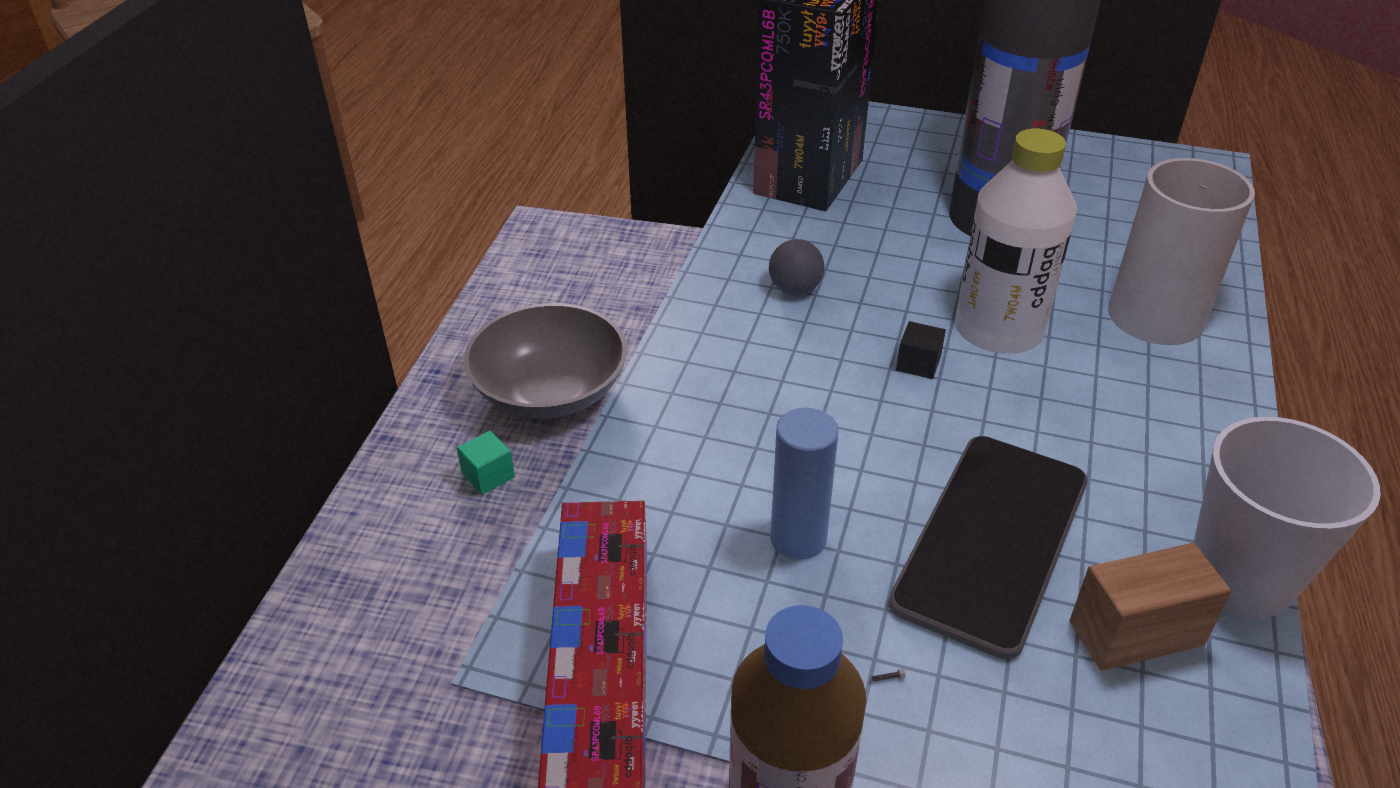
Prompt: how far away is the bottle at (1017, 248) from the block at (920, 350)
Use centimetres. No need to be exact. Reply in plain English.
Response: My estimate is 9 centimeters.

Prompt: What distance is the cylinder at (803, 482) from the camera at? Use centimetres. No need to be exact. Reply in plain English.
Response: It's 58 centimeters away.

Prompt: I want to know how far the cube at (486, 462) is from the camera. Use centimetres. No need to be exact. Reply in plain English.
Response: That's 65 centimeters.

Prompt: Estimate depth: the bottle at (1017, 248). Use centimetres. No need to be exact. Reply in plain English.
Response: 70 centimeters from the camera.

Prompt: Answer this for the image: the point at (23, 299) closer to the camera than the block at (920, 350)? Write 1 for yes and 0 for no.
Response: 1

